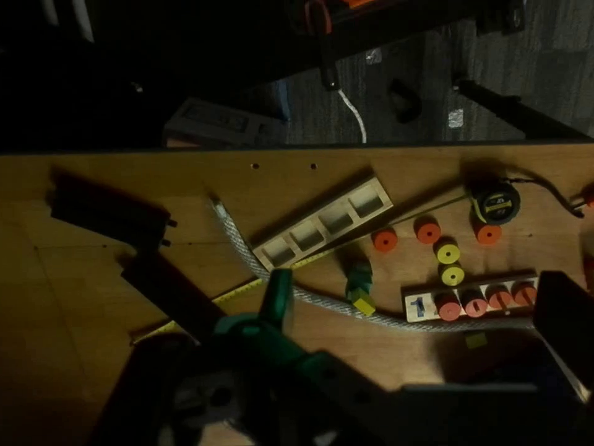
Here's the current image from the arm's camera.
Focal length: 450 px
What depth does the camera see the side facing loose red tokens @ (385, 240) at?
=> It's roughly 0.678 m from the lens.
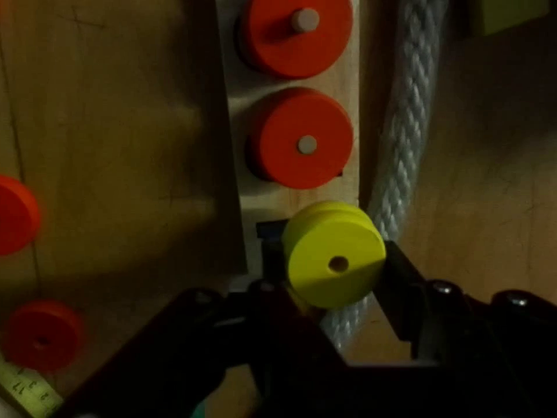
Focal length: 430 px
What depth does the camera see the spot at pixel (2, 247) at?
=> It's roughly 0.178 m from the lens.
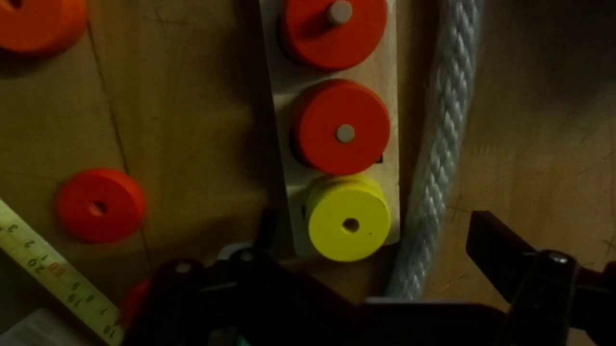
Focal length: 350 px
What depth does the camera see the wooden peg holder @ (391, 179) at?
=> It's roughly 0.166 m from the lens.
